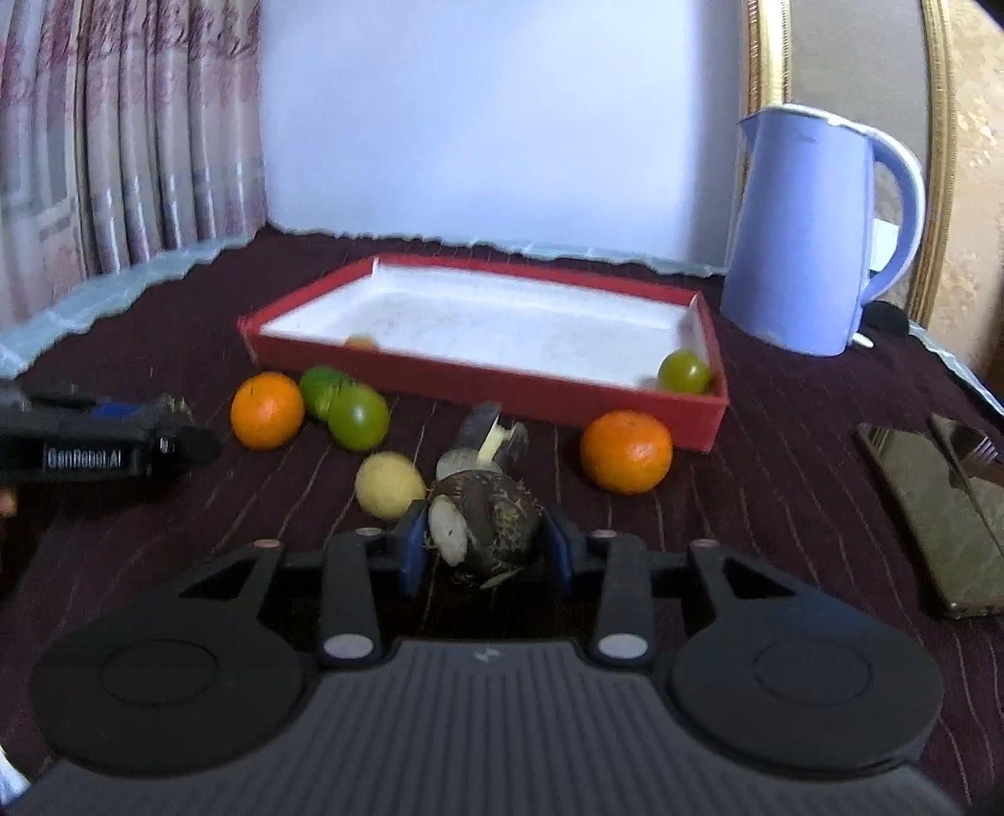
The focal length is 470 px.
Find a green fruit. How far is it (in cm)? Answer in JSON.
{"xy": [357, 415], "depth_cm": 22.7}
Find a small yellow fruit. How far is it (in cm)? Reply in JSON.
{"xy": [388, 483], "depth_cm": 18.9}
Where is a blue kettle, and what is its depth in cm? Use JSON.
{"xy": [800, 284], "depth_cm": 34.9}
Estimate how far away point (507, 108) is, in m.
0.82
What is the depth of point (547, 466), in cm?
22.8
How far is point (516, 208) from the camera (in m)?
0.92
